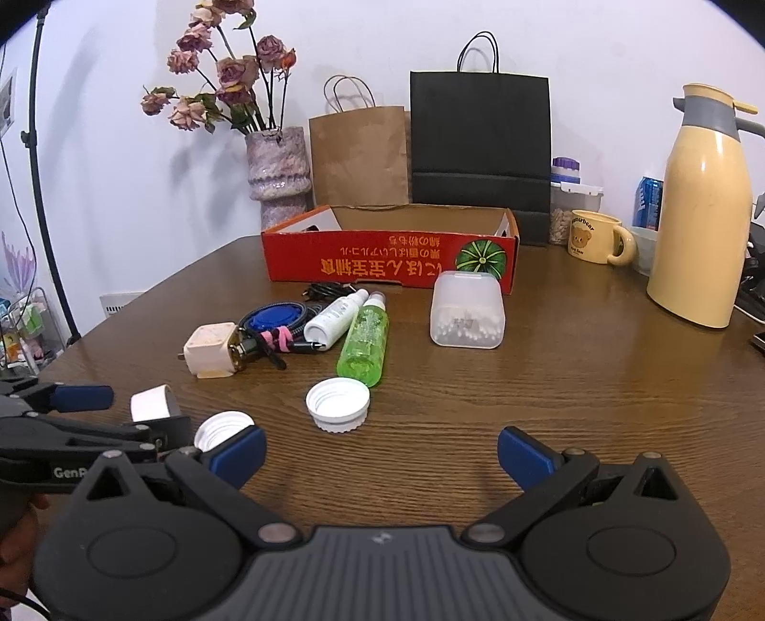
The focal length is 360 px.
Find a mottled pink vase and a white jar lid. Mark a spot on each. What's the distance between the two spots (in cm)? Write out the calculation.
Mottled pink vase: at (280, 171), depth ≈ 61.6 cm
White jar lid: at (338, 401), depth ≈ 22.4 cm
Difference in the image plane ≈ 41.5 cm
Depth difference = 61.6 − 22.4 = 39.2 cm
Distance = √(difference in the image plane² + depth difference²) = √(41.5² + 39.2²) = 57.1 cm
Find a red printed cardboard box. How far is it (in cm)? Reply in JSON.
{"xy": [405, 244], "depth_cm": 39.9}
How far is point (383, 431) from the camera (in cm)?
22.3
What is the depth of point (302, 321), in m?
0.329
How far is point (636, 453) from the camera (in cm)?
18.2
